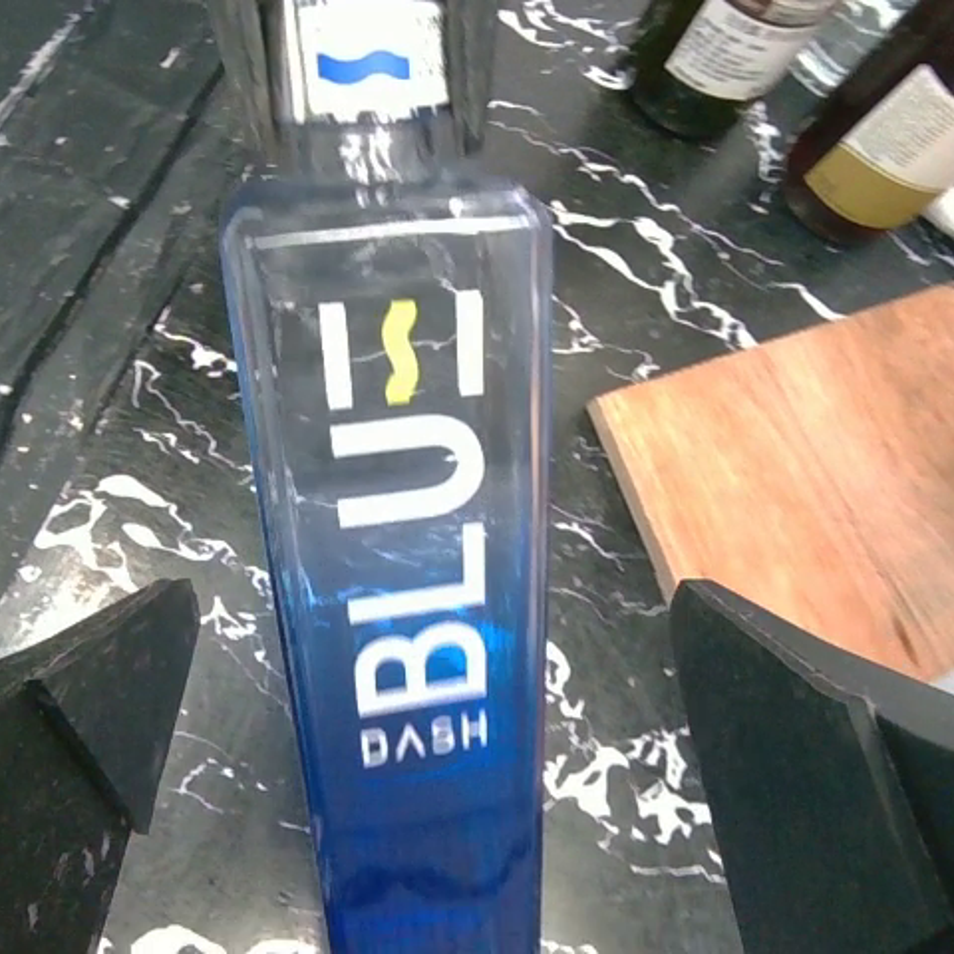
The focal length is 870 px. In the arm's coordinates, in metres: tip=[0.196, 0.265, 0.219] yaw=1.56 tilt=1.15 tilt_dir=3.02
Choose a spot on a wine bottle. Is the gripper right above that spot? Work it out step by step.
Wine bottle: at (712, 54)
Going straight down, the gripper lands at: (396, 617)
Error right in the image ≈ 0.164 m
Error up in the image ≈ 0.269 m
Image right, in the arm's axes = (cos(yaw), sin(yaw)) = (cos(1.56), sin(1.56)) = (0.011, 1.000)
Image up, in the arm's axes = (-sin(yaw), cos(yaw)) = (-1.000, 0.011)
Move = error right · image right + error up · image up = 0.164 · (0.011, 1.000) + 0.269 · (-1.000, 0.011) = (-0.267, 0.167) m
Goal = tip + move = (0.196, 0.265) + (-0.267, 0.167) = (-0.071, 0.432) m
Length of the move = √((-0.267)² + 0.167²) = 0.315 m
Lined up (within 0.02 m)? 0.315 ≥ 0.02, so no
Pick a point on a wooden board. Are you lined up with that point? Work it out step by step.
Wooden board: at (841, 485)
Going straight down, the gripper lands at: (396, 617)
Error right in the image ≈ 0.238 m
Error up in the image ≈ 0.083 m
Image right, in the arm's axes = (cos(yaw), sin(yaw)) = (cos(1.56), sin(1.56)) = (0.011, 1.000)
Image up, in the arm's axes = (-sin(yaw), cos(yaw)) = (-1.000, 0.011)
Move = error right · image right + error up · image up = 0.238 · (0.011, 1.000) + 0.083 · (-1.000, 0.011) = (-0.080, 0.239) m
Goal = tip + move = (0.196, 0.265) + (-0.080, 0.239) = (0.116, 0.504) m
Length of the move = √((-0.080)² + 0.239²) = 0.252 m
Lined up (within 0.02 m)? 0.252 ≥ 0.02, so no
